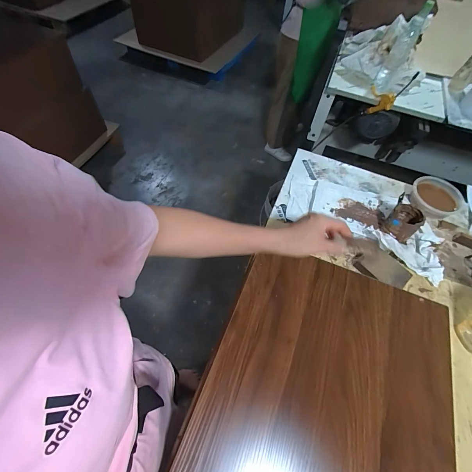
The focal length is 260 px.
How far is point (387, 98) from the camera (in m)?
0.917
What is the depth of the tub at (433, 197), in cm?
70.3
